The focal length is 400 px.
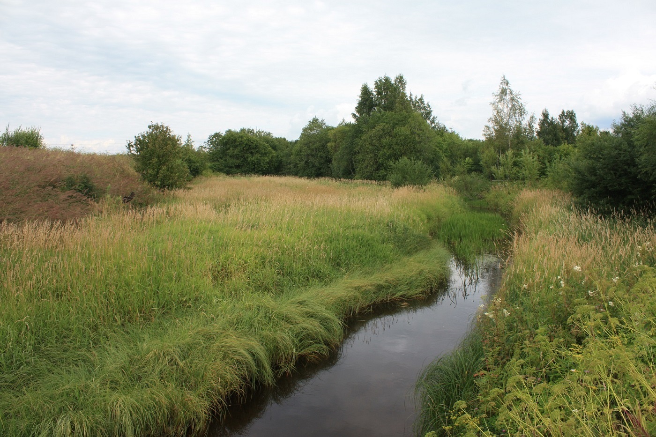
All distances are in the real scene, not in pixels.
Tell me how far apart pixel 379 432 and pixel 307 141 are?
50.7 meters

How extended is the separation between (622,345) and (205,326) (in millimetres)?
4420

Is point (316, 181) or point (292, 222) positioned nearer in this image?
point (292, 222)

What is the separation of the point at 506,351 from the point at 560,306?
814 millimetres

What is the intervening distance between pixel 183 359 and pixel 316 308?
233 centimetres

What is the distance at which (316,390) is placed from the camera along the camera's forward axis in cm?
498

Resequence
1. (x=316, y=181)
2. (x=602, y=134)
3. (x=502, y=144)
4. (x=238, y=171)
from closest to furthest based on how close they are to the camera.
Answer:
(x=602, y=134), (x=316, y=181), (x=502, y=144), (x=238, y=171)

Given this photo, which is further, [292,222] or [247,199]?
[247,199]

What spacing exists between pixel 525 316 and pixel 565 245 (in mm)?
2919

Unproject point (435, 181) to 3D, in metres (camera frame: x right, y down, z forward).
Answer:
(6.87, -2.34, 25.66)

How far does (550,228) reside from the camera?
865cm

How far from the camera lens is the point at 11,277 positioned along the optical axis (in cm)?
486

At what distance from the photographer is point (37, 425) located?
3.49 metres

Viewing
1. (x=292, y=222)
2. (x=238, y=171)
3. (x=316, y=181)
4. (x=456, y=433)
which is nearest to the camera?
(x=456, y=433)

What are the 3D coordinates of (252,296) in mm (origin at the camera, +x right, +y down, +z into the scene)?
(-1199, 1239, 6359)

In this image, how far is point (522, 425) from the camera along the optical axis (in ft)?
8.49

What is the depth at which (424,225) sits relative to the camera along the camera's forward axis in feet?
43.2

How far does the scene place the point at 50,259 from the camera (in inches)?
207

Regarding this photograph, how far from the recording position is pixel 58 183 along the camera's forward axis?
1048cm

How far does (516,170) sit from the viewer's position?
2908cm

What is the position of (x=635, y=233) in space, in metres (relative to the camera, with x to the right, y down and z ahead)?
(4.96, 0.25, 6.48)

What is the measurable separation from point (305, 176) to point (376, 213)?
40.4 meters

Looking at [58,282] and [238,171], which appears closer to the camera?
[58,282]
